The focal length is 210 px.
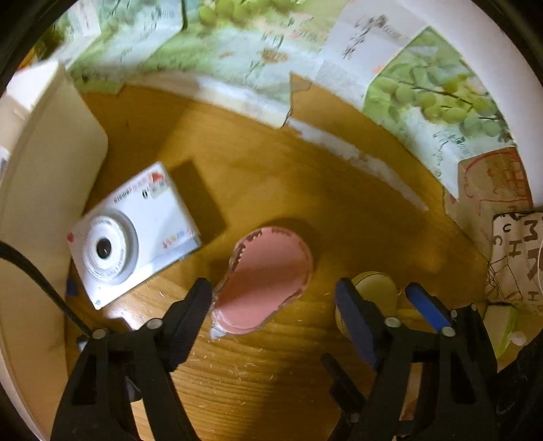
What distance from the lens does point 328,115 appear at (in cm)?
15.1

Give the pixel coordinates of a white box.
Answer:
(44, 169)

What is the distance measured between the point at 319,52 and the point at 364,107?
0.227 ft

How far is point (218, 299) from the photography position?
0.108 m

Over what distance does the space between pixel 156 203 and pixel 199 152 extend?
0.157ft

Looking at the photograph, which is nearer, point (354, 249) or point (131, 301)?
point (131, 301)

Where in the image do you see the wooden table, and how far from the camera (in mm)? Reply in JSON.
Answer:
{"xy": [257, 383], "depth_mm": 122}

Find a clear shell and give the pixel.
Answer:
(267, 281)

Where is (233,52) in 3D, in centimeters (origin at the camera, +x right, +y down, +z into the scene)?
(-3.6, -16.0, 14.0)

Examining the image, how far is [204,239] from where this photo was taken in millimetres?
125

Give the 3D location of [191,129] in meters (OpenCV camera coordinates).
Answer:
(-0.058, -0.069, 0.129)

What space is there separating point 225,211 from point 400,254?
0.476ft

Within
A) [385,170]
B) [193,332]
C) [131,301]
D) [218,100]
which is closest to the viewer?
[193,332]

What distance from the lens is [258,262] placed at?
114mm

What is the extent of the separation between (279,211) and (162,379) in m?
0.114

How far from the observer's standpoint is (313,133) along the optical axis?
0.146 meters

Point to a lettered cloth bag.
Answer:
(515,257)

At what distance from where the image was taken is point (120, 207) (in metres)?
0.097

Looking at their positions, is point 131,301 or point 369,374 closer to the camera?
point 131,301

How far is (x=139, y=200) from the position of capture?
3.94 inches

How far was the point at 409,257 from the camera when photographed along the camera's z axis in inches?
6.11
